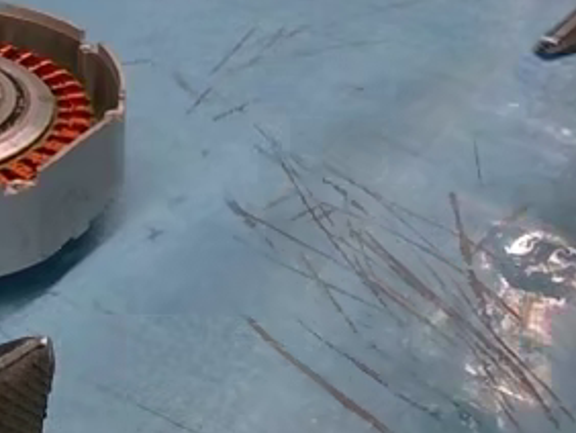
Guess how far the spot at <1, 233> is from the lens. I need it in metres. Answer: 0.165 m, roughly.
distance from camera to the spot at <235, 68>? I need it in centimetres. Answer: It's about 28.7 cm away.
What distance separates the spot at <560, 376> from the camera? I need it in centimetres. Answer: Maybe 18.4 cm.
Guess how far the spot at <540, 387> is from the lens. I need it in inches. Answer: It's about 7.1 in away.
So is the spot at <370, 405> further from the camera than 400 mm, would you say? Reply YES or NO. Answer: NO
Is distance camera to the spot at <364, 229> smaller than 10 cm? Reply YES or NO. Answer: NO
